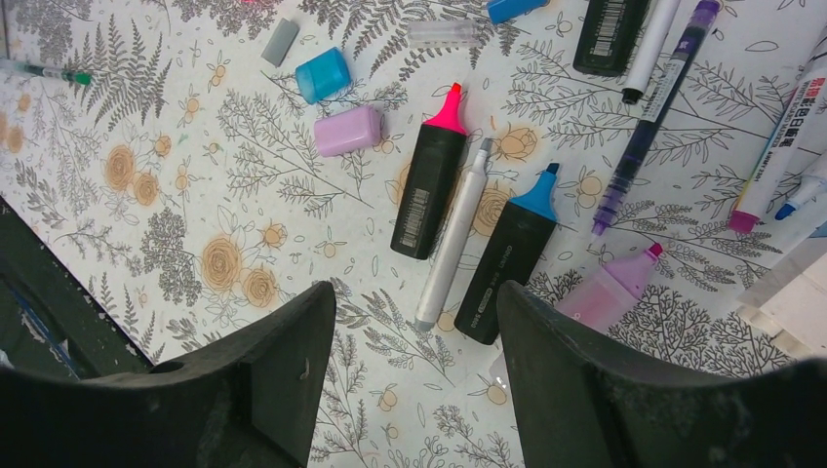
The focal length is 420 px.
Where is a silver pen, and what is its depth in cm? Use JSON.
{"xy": [456, 244], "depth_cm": 23.2}
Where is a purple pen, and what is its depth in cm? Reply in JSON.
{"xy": [649, 127], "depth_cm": 19.6}
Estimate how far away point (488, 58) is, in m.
0.236
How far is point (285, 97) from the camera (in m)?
0.293
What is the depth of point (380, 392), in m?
0.256
